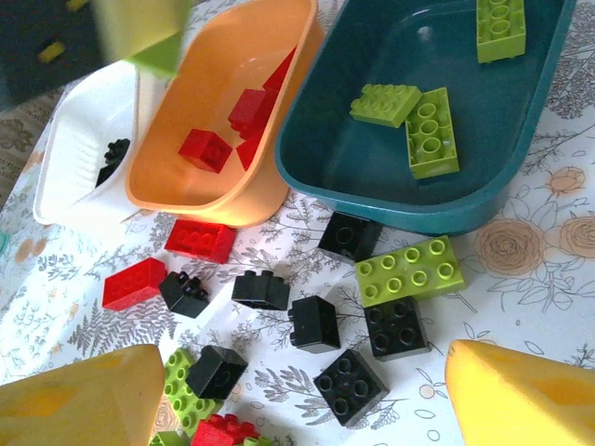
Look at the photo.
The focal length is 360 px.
<question>If the robot shifts sideways to the camera's left, does it go away from or toward the lime lego seen at (409, 269)?</question>
<answer>away from</answer>
<question>Suppose you trimmed away the right half of the picture. Would most of the lime lego seen at (409, 269) remain?</question>
<answer>no</answer>
